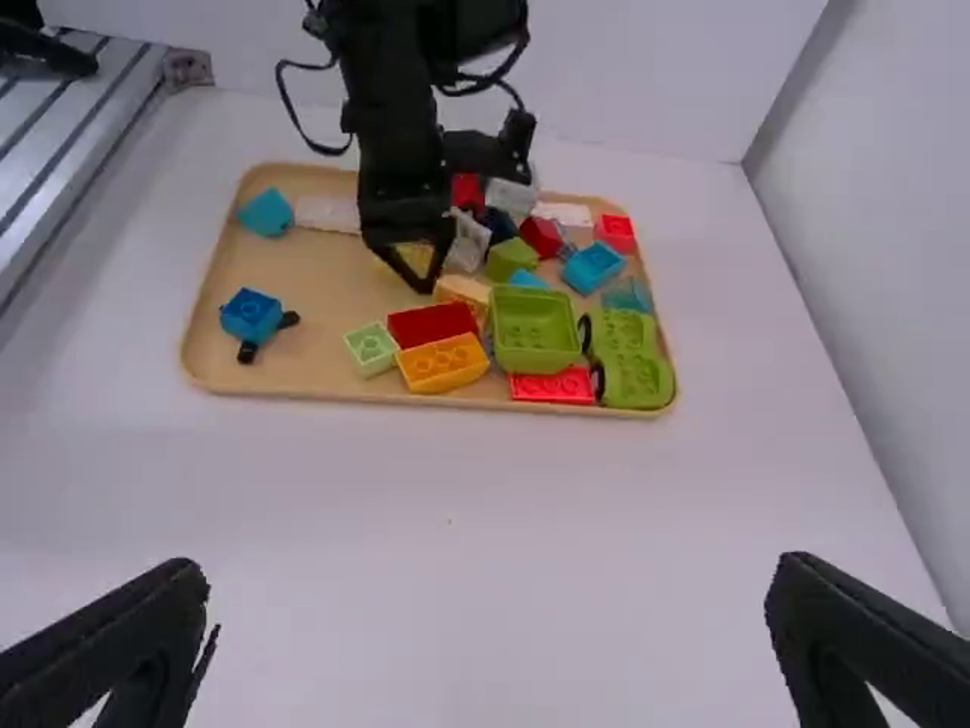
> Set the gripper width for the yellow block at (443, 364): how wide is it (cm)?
Close to 3.7 cm.
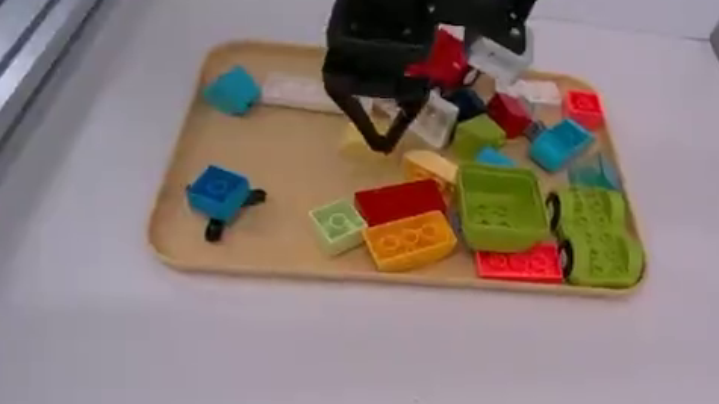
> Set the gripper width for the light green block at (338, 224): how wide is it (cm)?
Close to 3.6 cm.
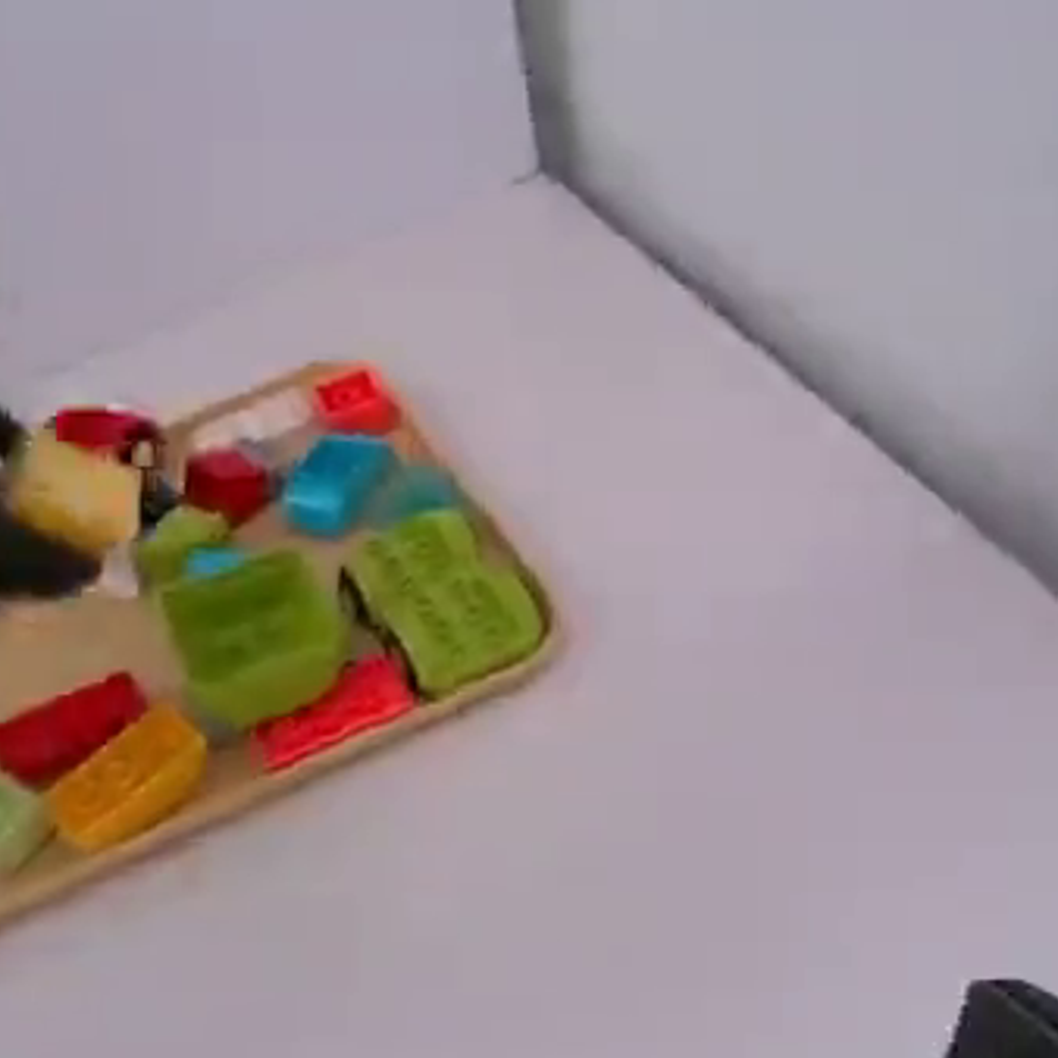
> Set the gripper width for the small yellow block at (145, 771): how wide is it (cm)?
Close to 3.8 cm.
